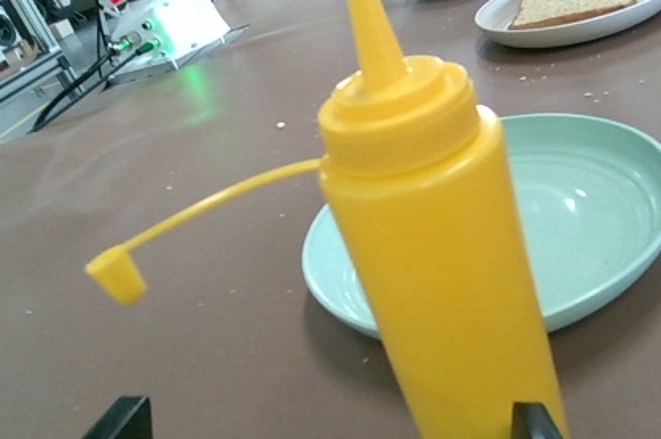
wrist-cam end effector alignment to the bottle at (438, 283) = 0.03 metres to the right, 0.04 metres up
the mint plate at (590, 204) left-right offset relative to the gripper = 0.13 metres to the right
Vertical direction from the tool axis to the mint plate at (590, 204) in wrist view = up
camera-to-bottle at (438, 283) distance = 0.15 metres
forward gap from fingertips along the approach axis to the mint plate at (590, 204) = 0.17 metres
